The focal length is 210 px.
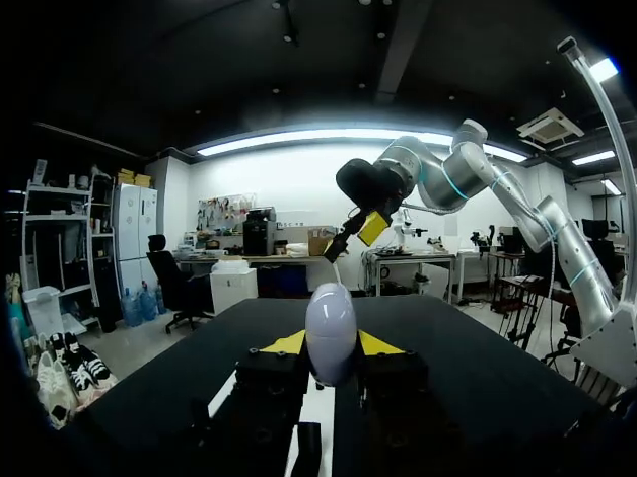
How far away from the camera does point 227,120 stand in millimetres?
2865

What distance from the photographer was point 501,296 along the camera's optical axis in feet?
5.97

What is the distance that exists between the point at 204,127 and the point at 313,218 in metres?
2.49

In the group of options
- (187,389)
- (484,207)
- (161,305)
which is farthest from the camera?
(484,207)

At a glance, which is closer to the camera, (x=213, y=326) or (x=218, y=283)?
(x=213, y=326)

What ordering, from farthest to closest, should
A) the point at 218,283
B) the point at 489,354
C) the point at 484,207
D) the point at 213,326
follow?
the point at 484,207
the point at 218,283
the point at 213,326
the point at 489,354

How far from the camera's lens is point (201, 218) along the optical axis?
341.8 cm

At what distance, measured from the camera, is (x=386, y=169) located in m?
0.36

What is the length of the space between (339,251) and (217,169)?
3812 millimetres

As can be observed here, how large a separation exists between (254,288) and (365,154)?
2504 millimetres

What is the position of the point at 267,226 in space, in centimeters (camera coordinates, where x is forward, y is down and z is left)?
(273.4, -16.2, 66.6)

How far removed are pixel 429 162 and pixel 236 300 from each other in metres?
2.22

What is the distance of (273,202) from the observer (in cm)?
324.3

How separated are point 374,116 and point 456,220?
6.164 feet

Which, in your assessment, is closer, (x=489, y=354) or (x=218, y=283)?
(x=489, y=354)

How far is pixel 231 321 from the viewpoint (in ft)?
1.68

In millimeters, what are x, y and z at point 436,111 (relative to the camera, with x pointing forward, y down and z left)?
(2522, -2016, -1767)

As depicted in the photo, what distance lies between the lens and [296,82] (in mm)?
2502

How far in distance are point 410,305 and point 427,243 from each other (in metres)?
2.10

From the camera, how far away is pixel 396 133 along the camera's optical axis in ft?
8.64

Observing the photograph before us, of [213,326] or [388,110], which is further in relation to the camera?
[388,110]

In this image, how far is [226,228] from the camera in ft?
10.88

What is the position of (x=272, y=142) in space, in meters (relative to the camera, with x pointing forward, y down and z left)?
(3.025, -1.489, 0.728)
